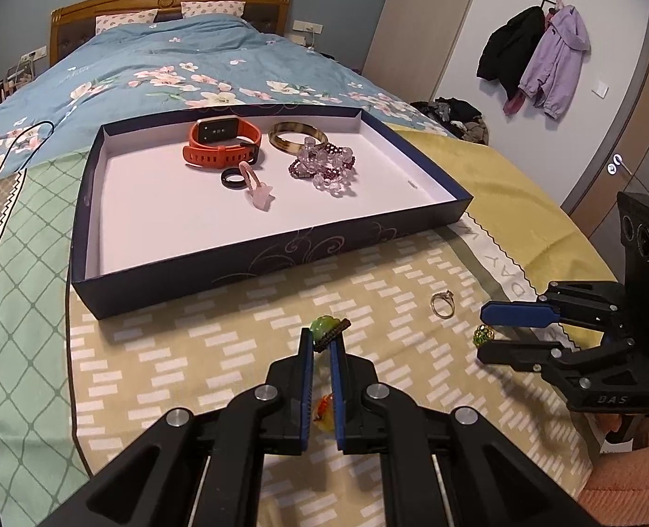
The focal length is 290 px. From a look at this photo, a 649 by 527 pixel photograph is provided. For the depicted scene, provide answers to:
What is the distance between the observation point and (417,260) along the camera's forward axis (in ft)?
0.676

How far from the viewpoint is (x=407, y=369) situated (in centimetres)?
14.5

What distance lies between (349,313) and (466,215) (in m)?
0.193

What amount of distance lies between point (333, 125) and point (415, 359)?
0.919 ft

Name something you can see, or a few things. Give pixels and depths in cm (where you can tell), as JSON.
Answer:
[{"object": "pink clip", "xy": [258, 189], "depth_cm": 19.9}, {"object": "blue floral duvet", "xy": [167, 70], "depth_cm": 54.9}, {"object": "orange watch", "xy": [222, 142]}, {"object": "black ring", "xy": [233, 178]}, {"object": "dark blue tray", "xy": [270, 261], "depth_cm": 15.4}, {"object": "green-stone ring", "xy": [327, 326]}]

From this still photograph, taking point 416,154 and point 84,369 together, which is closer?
point 84,369

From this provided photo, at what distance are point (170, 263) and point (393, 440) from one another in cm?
11.2

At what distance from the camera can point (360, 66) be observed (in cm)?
226.6

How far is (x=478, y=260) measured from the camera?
22.8cm

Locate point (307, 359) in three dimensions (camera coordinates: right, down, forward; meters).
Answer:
(-0.006, 0.034, 0.099)

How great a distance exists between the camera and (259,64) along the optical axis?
88.5 cm

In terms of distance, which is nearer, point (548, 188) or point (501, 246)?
point (501, 246)

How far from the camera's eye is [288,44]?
1287mm

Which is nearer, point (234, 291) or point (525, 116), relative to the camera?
point (234, 291)

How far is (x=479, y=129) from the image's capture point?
4.669 ft

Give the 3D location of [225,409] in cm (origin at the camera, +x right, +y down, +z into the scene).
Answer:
(-2.8, 4.2, 7.0)

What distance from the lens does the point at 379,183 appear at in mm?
264

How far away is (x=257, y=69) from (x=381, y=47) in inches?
72.34
